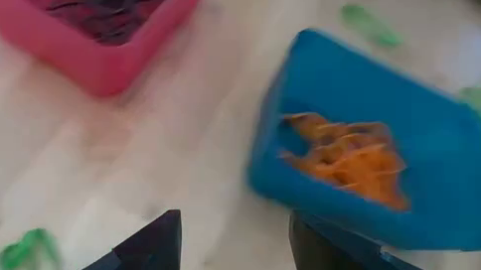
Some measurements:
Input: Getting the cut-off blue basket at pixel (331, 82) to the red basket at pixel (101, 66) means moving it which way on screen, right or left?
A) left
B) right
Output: A
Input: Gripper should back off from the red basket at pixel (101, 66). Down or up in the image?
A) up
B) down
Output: B
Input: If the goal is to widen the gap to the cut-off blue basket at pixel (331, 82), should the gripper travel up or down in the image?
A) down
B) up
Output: A
